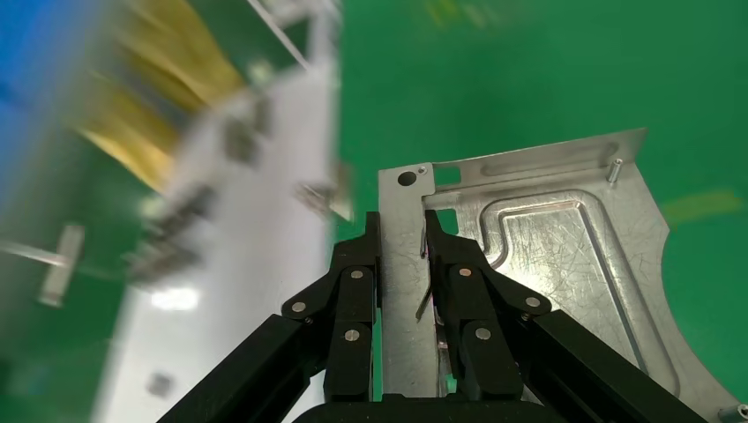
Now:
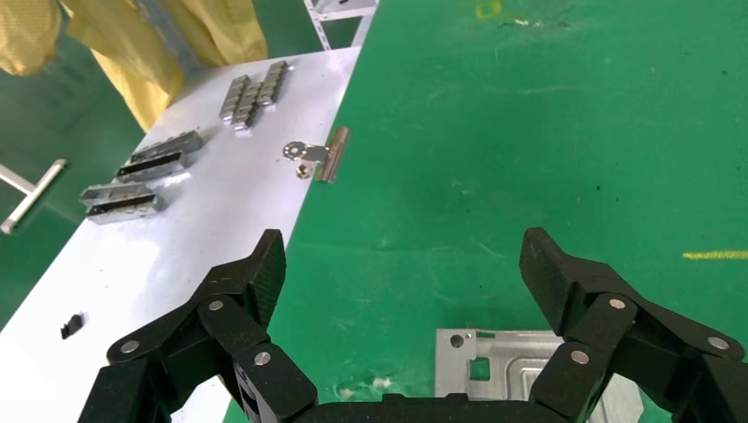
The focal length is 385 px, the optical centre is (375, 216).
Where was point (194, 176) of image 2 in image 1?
[218, 228]
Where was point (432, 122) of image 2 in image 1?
[425, 138]
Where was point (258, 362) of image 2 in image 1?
on the gripper
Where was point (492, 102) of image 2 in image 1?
[474, 105]
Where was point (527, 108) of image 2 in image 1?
[508, 104]
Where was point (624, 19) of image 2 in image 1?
out of view
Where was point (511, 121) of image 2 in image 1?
[496, 121]
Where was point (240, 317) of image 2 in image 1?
on the gripper
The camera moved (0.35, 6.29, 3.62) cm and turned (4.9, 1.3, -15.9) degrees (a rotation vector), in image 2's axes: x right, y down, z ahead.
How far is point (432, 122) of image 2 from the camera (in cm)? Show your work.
Match in image 1: (425, 138)
Lens distortion: small
With the camera's turn undone = (425, 138) rotated by (-4.9, -1.3, 15.9) degrees = (430, 187)
Disparity in y = 187 - 122 = 65 px
Pixels from centre = 187 - 216 = -29 px
Depth = (focal length · move down - pixels from centre · move ahead) / disparity = (385 · 6.29 - (-29) · 3.62) / 65 = (2421.65 - (-104.98)) / 65 = 2526.63 / 65 = 38.9 cm
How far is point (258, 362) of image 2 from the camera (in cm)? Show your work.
Match in image 1: it moves with the camera, so can't triangulate
Estimated depth ≈ 8.6 cm
